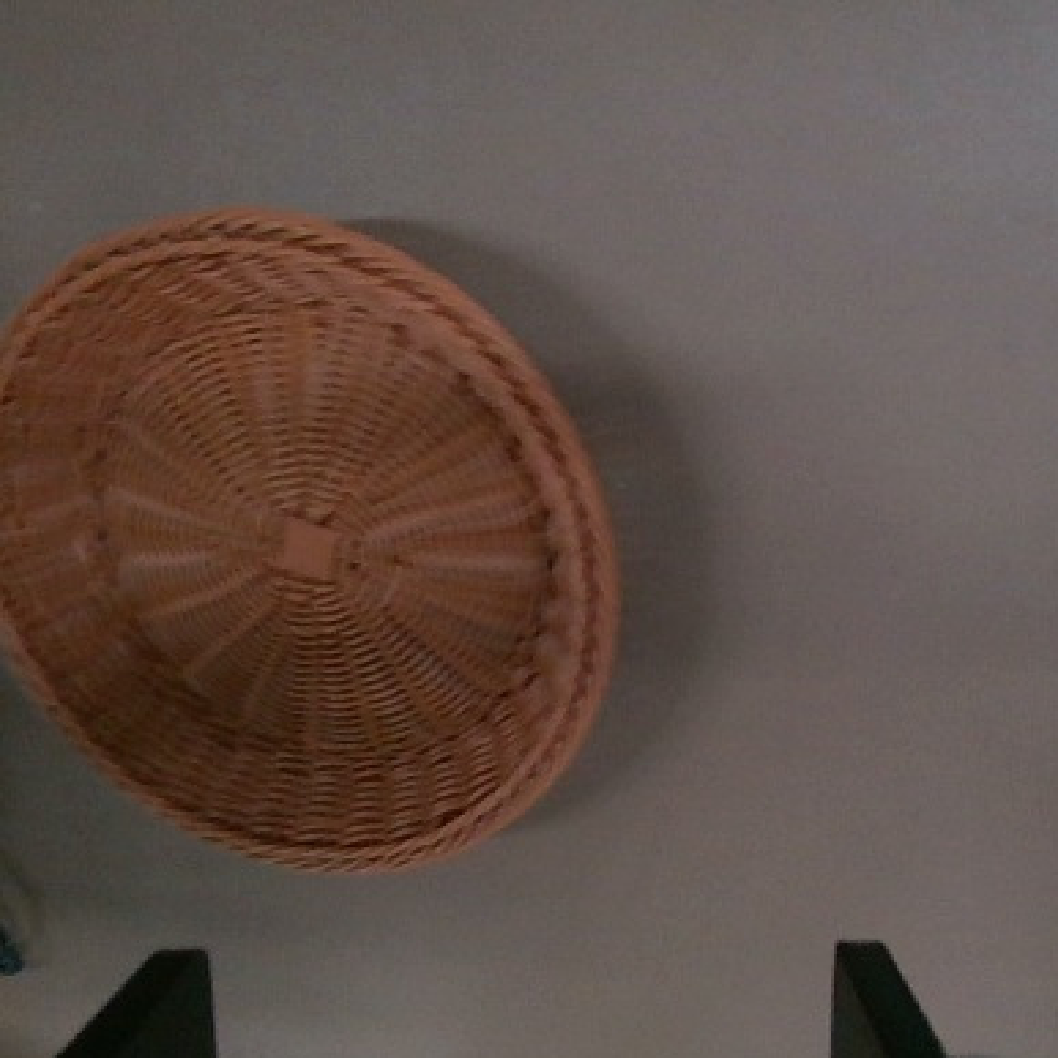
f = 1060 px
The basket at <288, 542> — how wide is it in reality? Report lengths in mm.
Around 286mm.
